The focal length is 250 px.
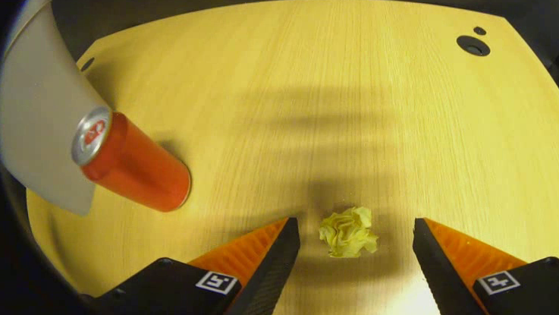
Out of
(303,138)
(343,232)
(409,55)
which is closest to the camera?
(343,232)

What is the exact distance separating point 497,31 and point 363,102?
1.140 ft

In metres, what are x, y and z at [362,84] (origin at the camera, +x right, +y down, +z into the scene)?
(0.087, -0.088, 0.233)

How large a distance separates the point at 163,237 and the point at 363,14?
433mm

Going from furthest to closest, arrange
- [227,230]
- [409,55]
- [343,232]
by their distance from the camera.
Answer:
1. [409,55]
2. [227,230]
3. [343,232]

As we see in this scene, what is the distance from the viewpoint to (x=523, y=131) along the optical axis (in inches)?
6.27

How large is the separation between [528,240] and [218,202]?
0.933ft

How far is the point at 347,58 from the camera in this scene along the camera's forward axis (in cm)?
25.7

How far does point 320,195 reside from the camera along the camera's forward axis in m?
0.191

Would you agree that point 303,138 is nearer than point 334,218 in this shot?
No

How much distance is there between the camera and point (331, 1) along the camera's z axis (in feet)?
1.113

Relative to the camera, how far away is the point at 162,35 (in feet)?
1.302

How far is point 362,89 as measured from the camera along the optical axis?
23.0 centimetres

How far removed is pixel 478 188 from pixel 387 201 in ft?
0.283

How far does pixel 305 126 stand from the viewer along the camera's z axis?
22.3 centimetres

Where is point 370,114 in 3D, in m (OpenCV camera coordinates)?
(0.086, -0.045, 0.214)

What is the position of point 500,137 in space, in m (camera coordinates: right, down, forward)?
(0.219, -0.014, 0.166)

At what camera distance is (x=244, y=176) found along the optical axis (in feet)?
0.700

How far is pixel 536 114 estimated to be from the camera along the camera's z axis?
0.160m

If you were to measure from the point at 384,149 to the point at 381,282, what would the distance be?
12.9 cm

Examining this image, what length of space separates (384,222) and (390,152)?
2.77 inches

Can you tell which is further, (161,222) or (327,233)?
(161,222)

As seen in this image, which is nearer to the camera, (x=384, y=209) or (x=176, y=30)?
(x=384, y=209)
